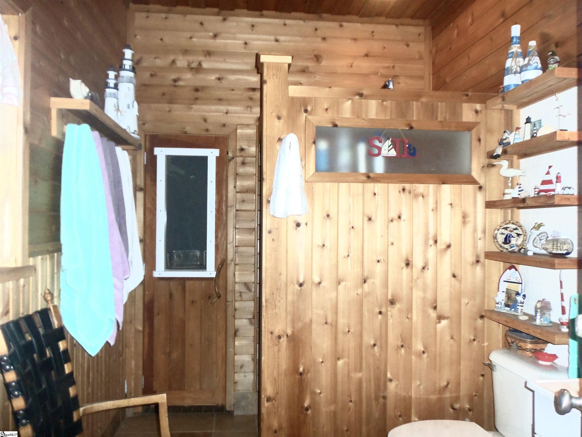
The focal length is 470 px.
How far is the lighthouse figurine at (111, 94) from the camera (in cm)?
259.2
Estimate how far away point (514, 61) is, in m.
2.272
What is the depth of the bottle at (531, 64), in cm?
218.8
